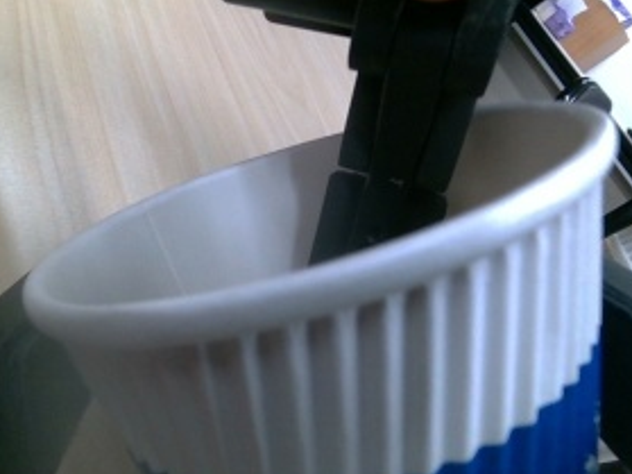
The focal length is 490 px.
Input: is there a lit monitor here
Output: No
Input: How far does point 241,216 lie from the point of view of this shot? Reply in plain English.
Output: Estimated at 0.103 m.
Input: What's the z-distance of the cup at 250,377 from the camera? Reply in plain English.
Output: Roughly 0.045 m.
